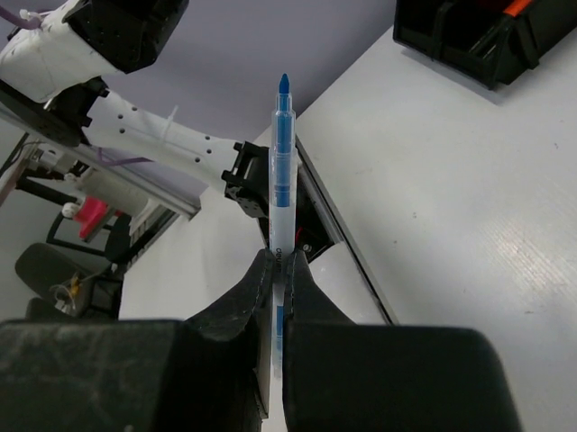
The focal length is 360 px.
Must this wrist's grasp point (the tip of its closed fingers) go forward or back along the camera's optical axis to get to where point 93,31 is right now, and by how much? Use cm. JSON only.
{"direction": "forward", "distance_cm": 12.7}

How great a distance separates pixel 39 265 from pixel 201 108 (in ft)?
7.505

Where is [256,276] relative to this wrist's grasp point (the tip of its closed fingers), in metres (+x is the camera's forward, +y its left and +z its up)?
(-0.041, 0.006, 0.000)

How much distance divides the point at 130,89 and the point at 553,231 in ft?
2.293

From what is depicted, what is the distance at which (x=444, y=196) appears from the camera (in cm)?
41.9

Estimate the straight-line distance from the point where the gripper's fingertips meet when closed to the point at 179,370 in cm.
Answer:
11.2

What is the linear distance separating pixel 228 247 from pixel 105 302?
2374mm

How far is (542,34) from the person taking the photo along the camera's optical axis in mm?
395

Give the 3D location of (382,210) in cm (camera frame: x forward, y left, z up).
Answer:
(47.3, -11.5, 0.4)

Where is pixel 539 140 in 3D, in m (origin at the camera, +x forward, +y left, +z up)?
(0.374, -0.260, 0.078)

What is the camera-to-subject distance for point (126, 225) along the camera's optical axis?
166.4 centimetres

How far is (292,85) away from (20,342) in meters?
0.761

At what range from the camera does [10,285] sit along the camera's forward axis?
2347mm

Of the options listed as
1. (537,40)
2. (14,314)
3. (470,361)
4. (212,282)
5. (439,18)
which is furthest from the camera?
(14,314)

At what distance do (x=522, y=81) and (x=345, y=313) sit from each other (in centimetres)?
35.2

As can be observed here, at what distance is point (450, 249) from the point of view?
1.256ft

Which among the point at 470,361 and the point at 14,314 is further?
the point at 14,314

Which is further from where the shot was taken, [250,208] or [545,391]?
[250,208]

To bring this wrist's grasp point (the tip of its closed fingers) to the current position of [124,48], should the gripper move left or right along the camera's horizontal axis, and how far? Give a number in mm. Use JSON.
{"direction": "left", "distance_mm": 133}

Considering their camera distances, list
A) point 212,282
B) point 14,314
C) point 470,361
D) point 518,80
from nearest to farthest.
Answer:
point 470,361 < point 518,80 < point 212,282 < point 14,314

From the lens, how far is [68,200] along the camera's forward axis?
133.7 cm

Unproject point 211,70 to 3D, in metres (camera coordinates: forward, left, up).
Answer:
(0.682, 0.165, 0.277)

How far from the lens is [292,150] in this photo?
0.396 feet

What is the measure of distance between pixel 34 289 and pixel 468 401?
9.818ft

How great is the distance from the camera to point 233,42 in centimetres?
66.2

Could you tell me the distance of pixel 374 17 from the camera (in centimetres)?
69.5
